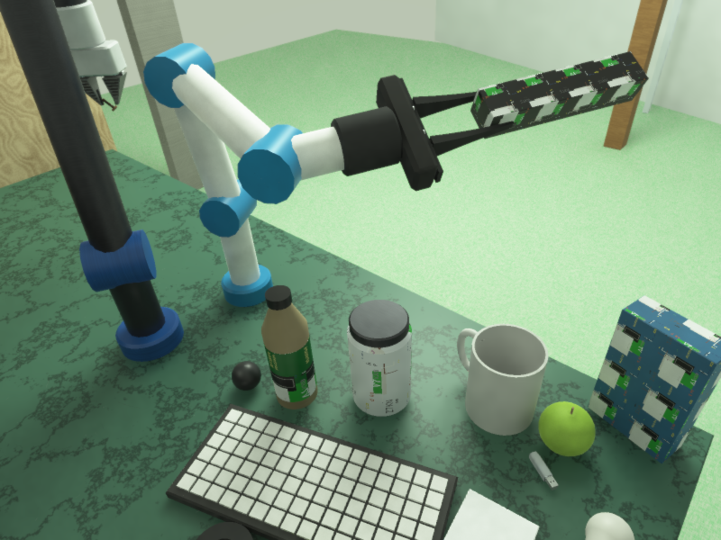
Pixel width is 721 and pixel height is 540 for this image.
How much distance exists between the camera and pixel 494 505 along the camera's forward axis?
46.7 centimetres

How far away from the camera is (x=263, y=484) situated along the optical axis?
55.1cm

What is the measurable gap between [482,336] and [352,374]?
6.57 inches

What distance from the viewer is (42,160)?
1293mm

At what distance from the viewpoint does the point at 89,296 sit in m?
0.866

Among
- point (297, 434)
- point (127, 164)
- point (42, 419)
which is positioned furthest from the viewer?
point (127, 164)

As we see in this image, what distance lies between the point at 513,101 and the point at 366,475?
17.83 inches

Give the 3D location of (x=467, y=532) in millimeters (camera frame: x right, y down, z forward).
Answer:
(97, 239, 448)

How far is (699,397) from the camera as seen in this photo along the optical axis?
0.494m

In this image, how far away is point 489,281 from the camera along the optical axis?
1.952 meters

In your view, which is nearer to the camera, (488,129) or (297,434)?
(488,129)

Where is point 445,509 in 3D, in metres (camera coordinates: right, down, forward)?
(0.090, 0.253, 0.518)

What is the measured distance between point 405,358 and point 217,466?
25.1 centimetres

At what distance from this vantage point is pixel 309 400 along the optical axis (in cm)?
65.0

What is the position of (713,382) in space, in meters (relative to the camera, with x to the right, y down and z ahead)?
(0.355, 0.113, 0.495)

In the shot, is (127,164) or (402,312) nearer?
(402,312)

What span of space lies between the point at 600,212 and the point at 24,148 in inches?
88.82

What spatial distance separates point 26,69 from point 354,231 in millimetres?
1786

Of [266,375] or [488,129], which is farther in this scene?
[266,375]

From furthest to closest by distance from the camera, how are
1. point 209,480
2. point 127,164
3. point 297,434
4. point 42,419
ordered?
point 127,164
point 42,419
point 297,434
point 209,480

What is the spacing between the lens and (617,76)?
57.5cm

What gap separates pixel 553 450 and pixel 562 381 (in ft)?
0.418

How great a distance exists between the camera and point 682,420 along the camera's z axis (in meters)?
0.517
